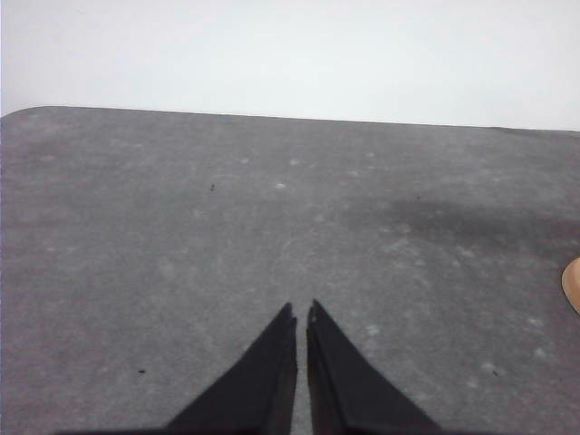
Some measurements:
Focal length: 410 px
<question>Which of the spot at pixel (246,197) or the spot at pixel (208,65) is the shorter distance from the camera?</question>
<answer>the spot at pixel (246,197)</answer>
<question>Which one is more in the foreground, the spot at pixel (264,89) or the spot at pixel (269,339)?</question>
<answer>the spot at pixel (269,339)</answer>
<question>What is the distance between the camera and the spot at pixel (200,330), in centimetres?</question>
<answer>28.1cm</answer>
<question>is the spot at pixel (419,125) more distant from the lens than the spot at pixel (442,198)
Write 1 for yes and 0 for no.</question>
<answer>1</answer>
